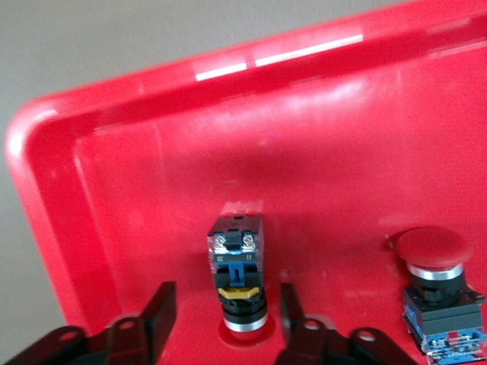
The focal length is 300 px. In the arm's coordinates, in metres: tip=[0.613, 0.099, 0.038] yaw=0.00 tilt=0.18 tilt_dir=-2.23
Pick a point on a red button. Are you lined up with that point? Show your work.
Red button: at (237, 277)
Where the gripper would land: (229, 288)
Gap right in the picture ~ 0.005 m
Gap up in the picture ~ 0.005 m
Picture right, in the arm's axes = (cos(yaw), sin(yaw)) = (cos(0.00), sin(0.00)) = (1.000, 0.000)
Picture up, in the arm's axes = (-sin(yaw), cos(yaw)) = (0.000, 1.000)
Move = gap right * picture right + gap up * picture up = 0.005 * (1.000, 0.000) + 0.005 * (0.000, 1.000) = (0.005, 0.005) m
New position = tip + move = (0.613, 0.099) + (0.005, 0.005) = (0.618, 0.104) m
Length of the move = sqrt(0.005**2 + 0.005**2) = 0.007 m
Lined up (within 0.02 m)? 0.007 < 0.02, so yes
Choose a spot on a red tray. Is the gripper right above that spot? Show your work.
Red tray: at (46, 220)
Where the gripper would land: (229, 288)
Gap right in the picture ~ -0.114 m
Gap up in the picture ~ 0.038 m
Picture right, in the arm's axes = (cos(yaw), sin(yaw)) = (cos(0.00), sin(0.00)) = (1.000, 0.000)
Picture up, in the arm's axes = (-sin(yaw), cos(yaw)) = (0.000, 1.000)
Move = gap right * picture right + gap up * picture up = -0.114 * (1.000, 0.000) + 0.038 * (0.000, 1.000) = (-0.114, 0.038) m
New position = tip + move = (0.613, 0.099) + (-0.114, 0.038) = (0.499, 0.137) m
Length of the move = sqrt((-0.114)**2 + 0.038**2) = 0.120 m
Lined up (within 0.02 m)? 0.120 >= 0.02, so no
